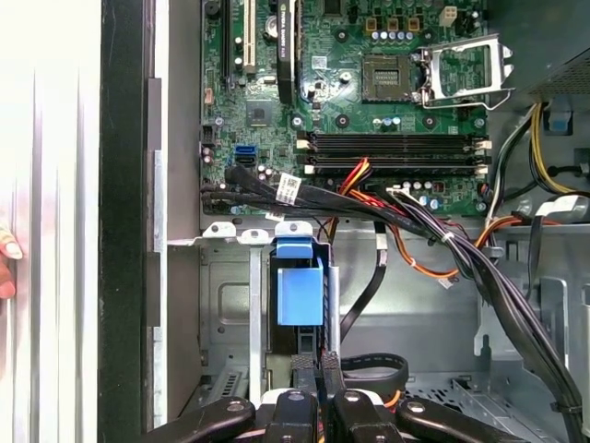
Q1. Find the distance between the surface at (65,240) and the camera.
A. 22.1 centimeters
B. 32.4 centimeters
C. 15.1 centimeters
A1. B

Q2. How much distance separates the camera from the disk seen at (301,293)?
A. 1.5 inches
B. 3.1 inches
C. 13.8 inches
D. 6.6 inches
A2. D

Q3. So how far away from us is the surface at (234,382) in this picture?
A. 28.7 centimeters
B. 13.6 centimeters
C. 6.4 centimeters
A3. A

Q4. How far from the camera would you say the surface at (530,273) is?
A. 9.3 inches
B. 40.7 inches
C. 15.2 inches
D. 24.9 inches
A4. A

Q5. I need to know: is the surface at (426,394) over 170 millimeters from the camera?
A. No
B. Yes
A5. B

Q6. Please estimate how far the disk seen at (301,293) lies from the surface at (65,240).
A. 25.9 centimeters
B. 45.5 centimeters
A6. A

